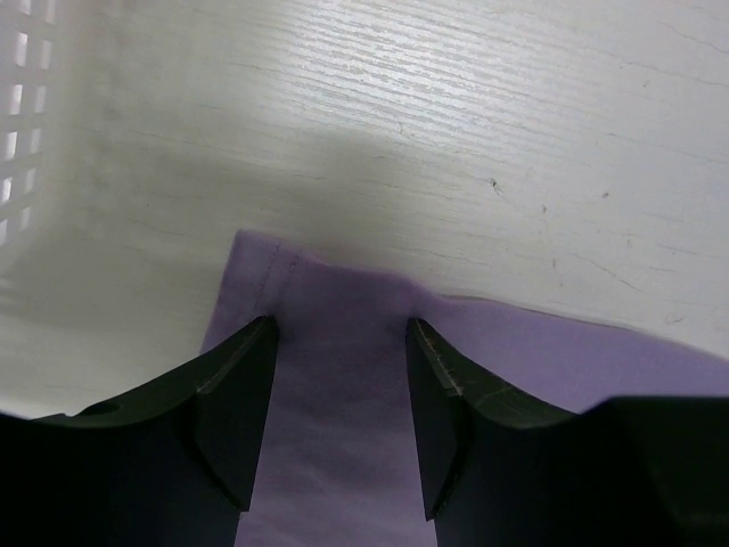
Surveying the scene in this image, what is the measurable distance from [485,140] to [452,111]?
0.045 feet

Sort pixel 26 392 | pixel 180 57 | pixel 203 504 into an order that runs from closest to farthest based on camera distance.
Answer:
pixel 203 504 → pixel 180 57 → pixel 26 392

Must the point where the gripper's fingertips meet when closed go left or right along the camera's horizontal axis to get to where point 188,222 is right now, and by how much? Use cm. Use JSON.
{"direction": "left", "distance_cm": 4.8}

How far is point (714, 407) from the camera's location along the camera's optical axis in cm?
3.4

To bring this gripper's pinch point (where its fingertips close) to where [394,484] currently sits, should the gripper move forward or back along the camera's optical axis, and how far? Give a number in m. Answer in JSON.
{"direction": "forward", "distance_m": 0.024}

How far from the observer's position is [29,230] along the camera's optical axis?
0.14 m

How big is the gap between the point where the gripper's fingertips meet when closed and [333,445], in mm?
49

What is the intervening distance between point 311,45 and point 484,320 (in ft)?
0.34

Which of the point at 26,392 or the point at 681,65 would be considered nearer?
the point at 681,65

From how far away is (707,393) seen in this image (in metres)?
0.17

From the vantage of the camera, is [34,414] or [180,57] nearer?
[180,57]

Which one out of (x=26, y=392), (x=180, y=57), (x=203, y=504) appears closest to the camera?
(x=203, y=504)

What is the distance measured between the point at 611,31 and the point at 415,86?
0.191 feet

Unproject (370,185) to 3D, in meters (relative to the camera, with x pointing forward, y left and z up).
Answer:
(0.139, -0.005, 0.029)

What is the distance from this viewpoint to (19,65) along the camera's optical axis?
0.403ft

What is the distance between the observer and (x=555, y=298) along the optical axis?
0.15 metres

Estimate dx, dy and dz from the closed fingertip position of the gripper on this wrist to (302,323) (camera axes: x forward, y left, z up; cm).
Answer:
(0.2, 1.3, 0.1)

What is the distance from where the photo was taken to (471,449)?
0.07m

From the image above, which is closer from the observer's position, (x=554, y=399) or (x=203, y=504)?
(x=203, y=504)

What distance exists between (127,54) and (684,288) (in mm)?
193

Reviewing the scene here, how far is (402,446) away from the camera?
16.8 cm

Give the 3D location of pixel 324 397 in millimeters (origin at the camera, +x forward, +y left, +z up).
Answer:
(161, 11, -43)

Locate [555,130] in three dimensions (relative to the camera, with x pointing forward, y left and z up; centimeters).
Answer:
(13.6, -6.1, 4.5)

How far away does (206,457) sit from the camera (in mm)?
83

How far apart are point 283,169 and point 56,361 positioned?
0.10m

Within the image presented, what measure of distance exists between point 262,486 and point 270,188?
11.3 cm

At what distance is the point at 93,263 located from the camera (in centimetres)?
14.4
